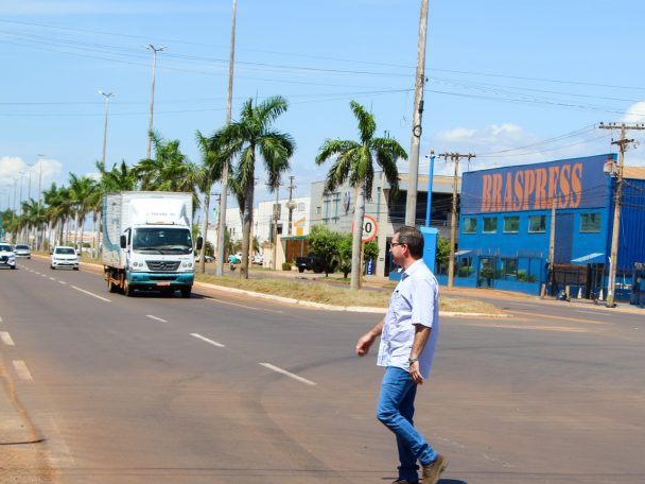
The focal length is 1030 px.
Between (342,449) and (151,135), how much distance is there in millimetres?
61428

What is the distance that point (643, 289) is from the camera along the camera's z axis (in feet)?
206

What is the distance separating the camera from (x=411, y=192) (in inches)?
1285

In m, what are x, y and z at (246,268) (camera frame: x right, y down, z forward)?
(-3.61, 1.24, 48.86)

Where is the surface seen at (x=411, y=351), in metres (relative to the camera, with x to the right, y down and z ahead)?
(0.61, 0.75, 7.00)

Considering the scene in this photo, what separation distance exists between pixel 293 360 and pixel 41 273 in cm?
4317

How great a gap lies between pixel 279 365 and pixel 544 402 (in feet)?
14.1

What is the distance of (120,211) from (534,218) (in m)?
43.2

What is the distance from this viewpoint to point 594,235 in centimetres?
6553

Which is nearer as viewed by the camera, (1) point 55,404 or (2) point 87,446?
(2) point 87,446

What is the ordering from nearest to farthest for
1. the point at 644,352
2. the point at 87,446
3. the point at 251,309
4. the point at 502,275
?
1. the point at 87,446
2. the point at 644,352
3. the point at 251,309
4. the point at 502,275

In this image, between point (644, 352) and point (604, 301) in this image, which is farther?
point (604, 301)

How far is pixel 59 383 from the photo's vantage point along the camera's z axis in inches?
497

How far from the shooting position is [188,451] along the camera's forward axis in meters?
8.56

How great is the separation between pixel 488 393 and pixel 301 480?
615cm

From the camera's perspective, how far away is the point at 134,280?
33.5 metres

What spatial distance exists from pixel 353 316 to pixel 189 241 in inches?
304

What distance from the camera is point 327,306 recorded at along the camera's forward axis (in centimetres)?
3400

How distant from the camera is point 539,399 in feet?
42.4

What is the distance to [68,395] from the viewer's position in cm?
1166

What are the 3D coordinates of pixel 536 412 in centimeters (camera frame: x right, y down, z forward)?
(248, 197, 1180)

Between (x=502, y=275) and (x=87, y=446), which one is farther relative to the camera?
(x=502, y=275)

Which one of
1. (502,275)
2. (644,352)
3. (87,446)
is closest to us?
(87,446)
